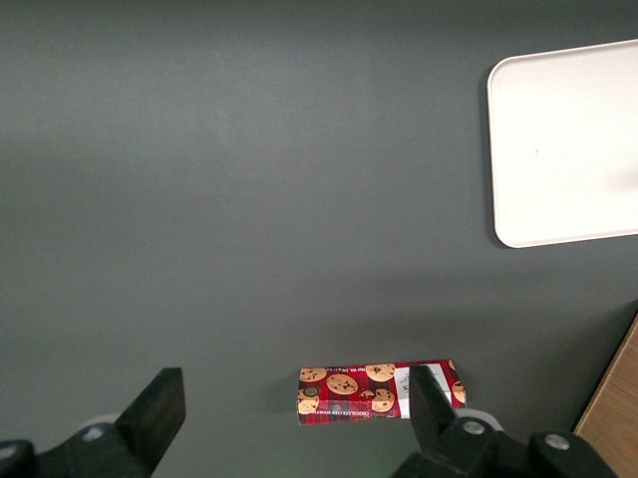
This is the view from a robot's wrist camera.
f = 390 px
**Question:** From this vantage point, how far off is the red cookie box at (373, 391)?
**Answer:** 56.3cm

**Question:** 100cm — is point (460, 25) closer than that to the camera? (Y/N)
**Answer:** Y

**Question:** depth from camera for point (341, 242)
**Answer:** 57.9cm

**Question:** How much distance separates the camera from the cream-white tray at (567, 148)?
**Answer:** 54.6cm

**Question:** How far apart are the cream-white tray at (567, 148) and the red cookie box at (373, 391) in real space, point to point?
**Answer:** 44.6cm

**Question:** If I'm looking through this camera, how far away is point (118, 353)?
**Answer:** 62.1cm

